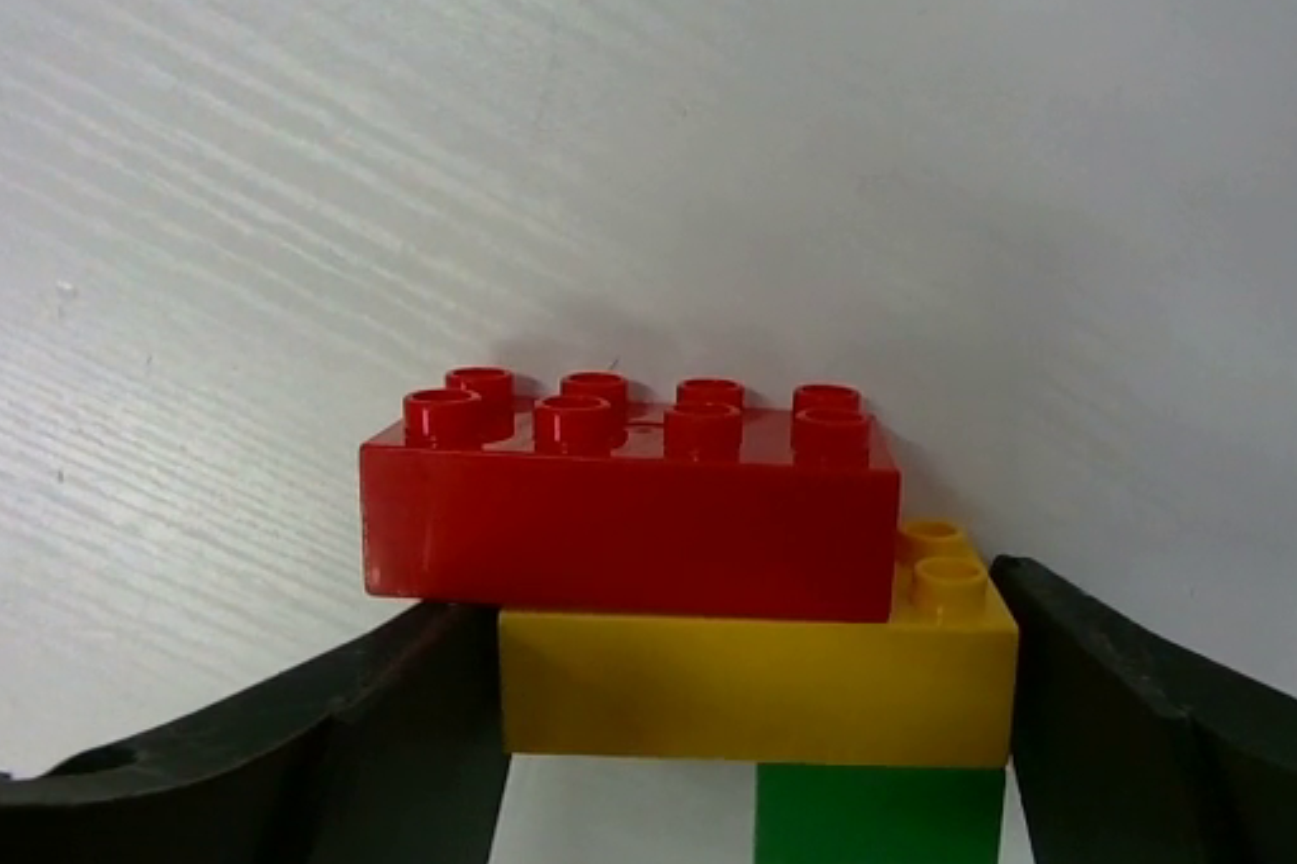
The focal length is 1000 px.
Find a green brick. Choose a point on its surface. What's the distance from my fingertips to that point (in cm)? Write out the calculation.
Where the fingertips would meet: pixel (756, 577), depth ≈ 14.9 cm
Green brick: pixel (852, 832), depth ≈ 12.2 cm
Forward = object depth - fingertip depth = 12.2 - 14.9 = -2.7 cm
Right of the fingertips ≈ 1.2 cm
Down from the fingertips ≈ 2.8 cm
Straight-line distance = √(forward² + right² + down²) = √((-2.7)² + 1.2² + 2.8²) = 4.1 cm
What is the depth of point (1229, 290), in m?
0.140
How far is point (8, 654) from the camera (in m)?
0.155
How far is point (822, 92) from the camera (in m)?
0.134
